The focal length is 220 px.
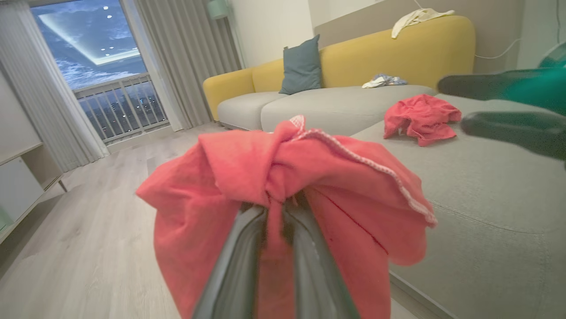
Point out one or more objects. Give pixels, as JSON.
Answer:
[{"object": "garment", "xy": [247, 163]}]

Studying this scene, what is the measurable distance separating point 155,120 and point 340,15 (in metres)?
3.152

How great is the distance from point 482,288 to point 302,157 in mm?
460

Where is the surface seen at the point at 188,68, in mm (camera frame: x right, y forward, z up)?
(-1523, 3540, 1372)

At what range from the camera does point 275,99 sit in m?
1.900

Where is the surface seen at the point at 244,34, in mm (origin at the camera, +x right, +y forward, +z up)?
(-609, 3569, 1947)

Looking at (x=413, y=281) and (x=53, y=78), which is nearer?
(x=413, y=281)

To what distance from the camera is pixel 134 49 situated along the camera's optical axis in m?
3.265

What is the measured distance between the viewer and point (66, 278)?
90.1cm

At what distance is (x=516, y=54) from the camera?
3.492 ft

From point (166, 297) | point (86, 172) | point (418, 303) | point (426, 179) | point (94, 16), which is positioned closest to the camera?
point (426, 179)

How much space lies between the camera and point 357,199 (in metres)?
0.103

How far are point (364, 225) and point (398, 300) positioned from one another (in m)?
0.630

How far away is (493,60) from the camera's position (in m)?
1.148

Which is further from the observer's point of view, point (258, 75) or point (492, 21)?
point (258, 75)

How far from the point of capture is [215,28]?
12.025ft

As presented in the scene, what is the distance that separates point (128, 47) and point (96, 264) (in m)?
3.426

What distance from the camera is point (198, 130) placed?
3.261m
